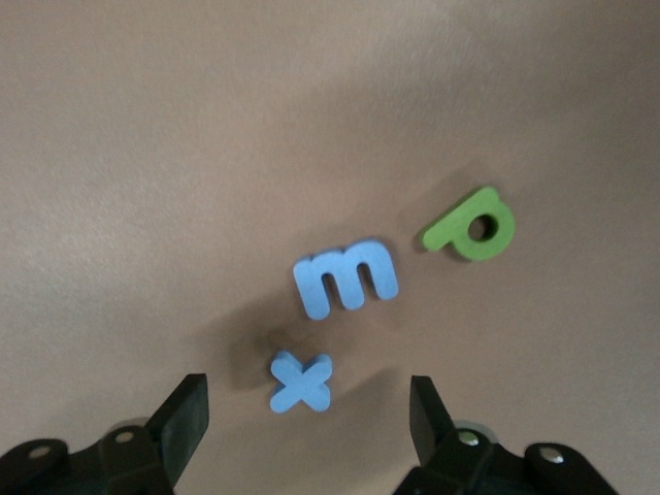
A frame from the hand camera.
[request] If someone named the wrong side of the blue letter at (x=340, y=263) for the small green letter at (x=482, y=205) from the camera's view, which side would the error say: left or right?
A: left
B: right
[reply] A
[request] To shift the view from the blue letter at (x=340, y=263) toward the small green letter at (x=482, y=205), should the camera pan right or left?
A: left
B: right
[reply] B
